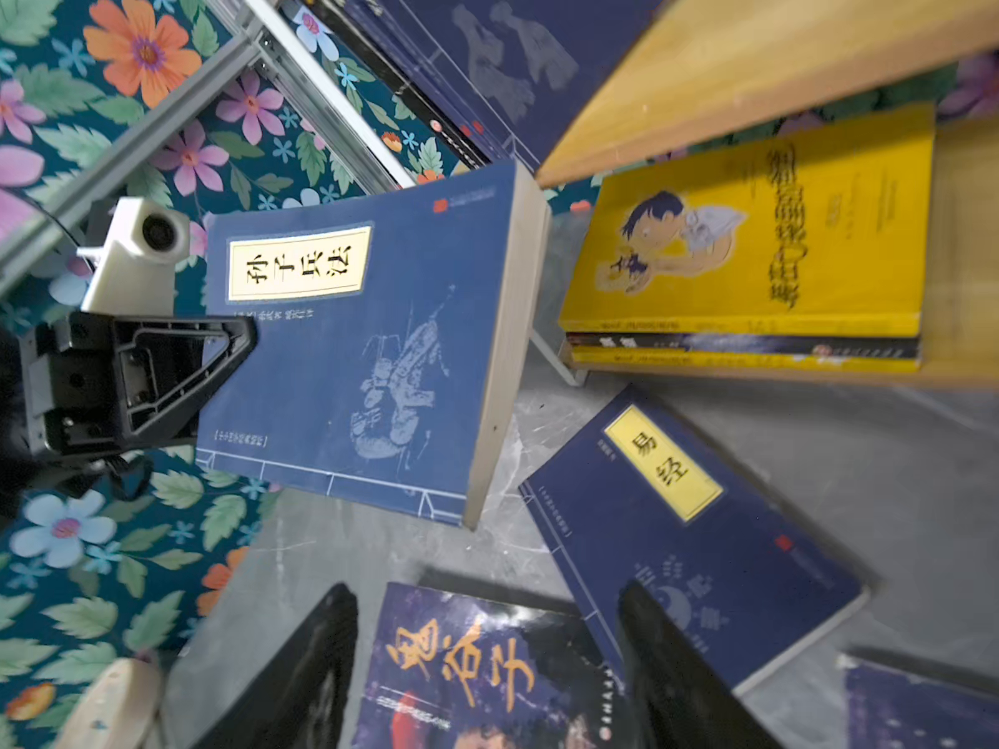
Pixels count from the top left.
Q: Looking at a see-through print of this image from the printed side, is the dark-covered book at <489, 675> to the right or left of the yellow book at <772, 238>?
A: Left
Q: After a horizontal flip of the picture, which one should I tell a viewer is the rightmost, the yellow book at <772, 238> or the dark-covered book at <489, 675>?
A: The dark-covered book
